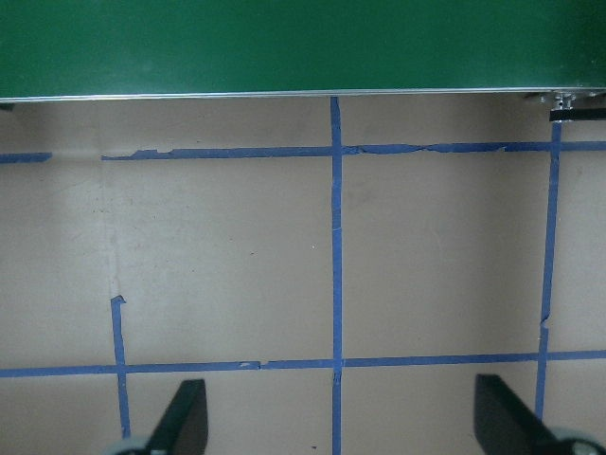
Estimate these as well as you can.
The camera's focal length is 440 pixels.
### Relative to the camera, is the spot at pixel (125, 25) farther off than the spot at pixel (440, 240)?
no

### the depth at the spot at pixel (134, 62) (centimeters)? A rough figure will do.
38

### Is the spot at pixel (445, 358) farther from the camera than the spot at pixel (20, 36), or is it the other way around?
spot at pixel (445, 358)

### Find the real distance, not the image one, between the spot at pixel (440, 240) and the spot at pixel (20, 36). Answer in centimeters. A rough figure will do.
45

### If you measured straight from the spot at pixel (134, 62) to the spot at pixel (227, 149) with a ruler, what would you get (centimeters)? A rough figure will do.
12

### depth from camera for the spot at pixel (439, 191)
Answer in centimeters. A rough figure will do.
48

